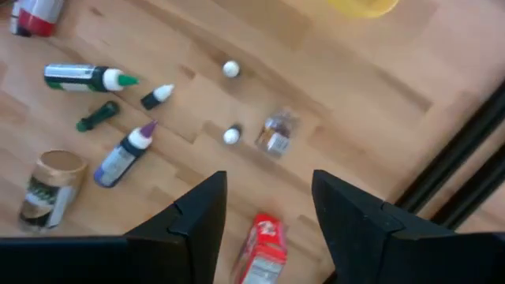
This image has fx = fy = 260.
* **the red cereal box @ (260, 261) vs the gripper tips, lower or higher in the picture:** lower
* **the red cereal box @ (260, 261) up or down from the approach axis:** down
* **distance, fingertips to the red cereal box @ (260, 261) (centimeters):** 23.5
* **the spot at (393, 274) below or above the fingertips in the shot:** below
